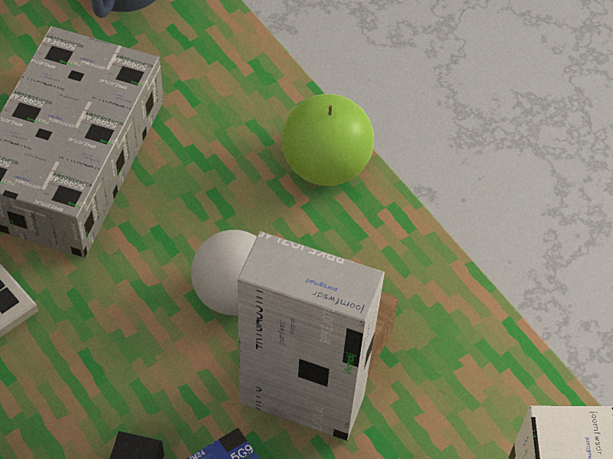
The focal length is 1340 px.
### The box @ (73, 137) — depth?
A) 8.7 in
B) 19.2 in
C) 42.1 in
C) 42.1 in

### Can you see whether pixel (92, 244) or pixel (324, 338) is farther from the camera?
A) pixel (324, 338)
B) pixel (92, 244)
B) pixel (92, 244)

### Would you say pixel (143, 78) is behind pixel (600, 174), depth-wise, from the camera's view?
A) No
B) Yes
A) No

### What's the straight distance from the box @ (73, 137) over to pixel (64, 138)?
0.3 in

### What's the depth of pixel (64, 138) in this frame?
A) 66.8 in
B) 42.1 in
B) 42.1 in

